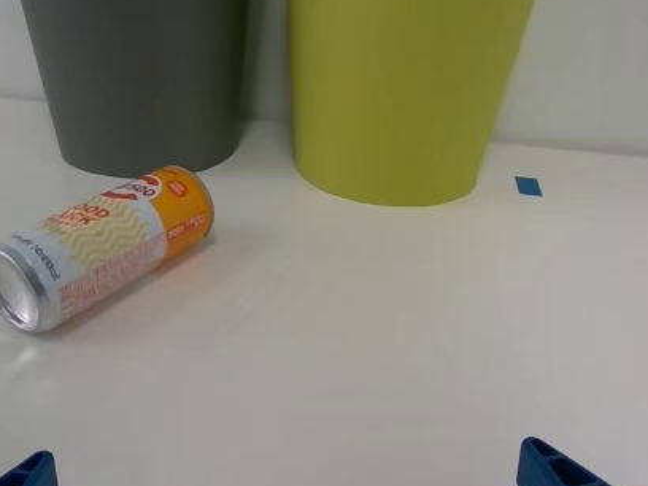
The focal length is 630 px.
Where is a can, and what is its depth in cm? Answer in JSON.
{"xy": [51, 272], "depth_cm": 30.8}
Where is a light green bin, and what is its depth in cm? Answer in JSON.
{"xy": [408, 7], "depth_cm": 40.2}
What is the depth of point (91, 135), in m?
0.50
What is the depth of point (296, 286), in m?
0.38
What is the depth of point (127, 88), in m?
0.47
